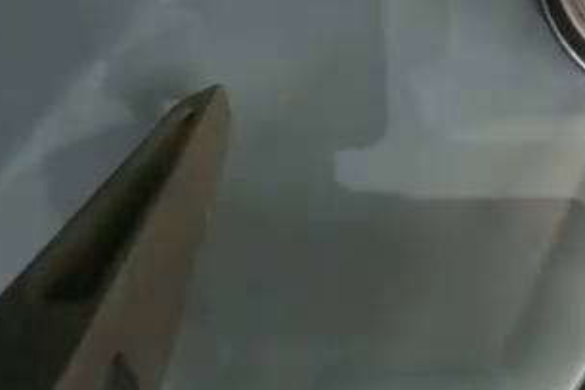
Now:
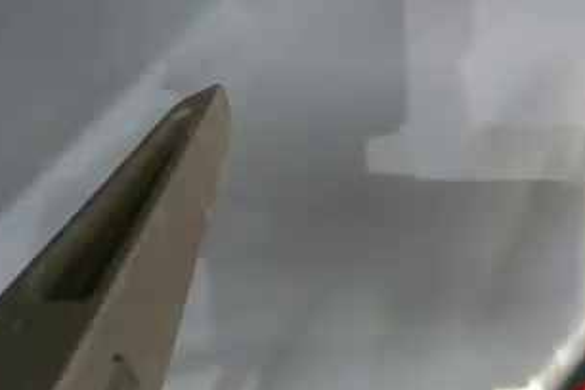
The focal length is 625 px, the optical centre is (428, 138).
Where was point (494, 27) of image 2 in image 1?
[350, 171]
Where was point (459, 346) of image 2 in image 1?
out of view
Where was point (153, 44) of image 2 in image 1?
out of view
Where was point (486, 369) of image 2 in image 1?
out of view
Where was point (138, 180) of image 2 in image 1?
on the gripper
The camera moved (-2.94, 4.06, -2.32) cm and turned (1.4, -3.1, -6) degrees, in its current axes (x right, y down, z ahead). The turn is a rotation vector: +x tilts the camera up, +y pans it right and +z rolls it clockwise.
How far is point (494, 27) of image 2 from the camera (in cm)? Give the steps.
Match in image 1: (350, 171)
Lens distortion: small
Corrected for the turn = (350, 171) rotated by (-1.4, 3.1, 6) degrees = (380, 180)
Shift in y = 180 − 27 = 153 px
Pixels from centre = 180 − 138 = 42 px
Depth = (focal length × move down − pixels from centre × move ahead) ÷ shift = (625 × 4.06 − 42 × (-2.32)) ÷ 153 = (2537.5 − (-97.44)) ÷ 153 = 2634.94 ÷ 153 = 17.2 cm
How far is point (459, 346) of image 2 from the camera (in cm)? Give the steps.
Match in image 1: out of view, so can't triangulate
Estimated depth ≈ 15.2 cm
